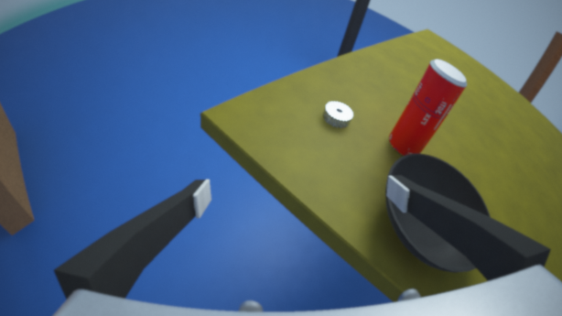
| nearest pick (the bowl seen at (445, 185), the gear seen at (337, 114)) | the bowl |
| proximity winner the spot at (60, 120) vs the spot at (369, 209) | the spot at (369, 209) |
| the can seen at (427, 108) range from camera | 30 centimeters |
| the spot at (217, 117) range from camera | 34 centimeters |
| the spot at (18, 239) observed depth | 87 centimeters |
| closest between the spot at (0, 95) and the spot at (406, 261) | the spot at (406, 261) |
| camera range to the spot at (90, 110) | 151 centimeters |
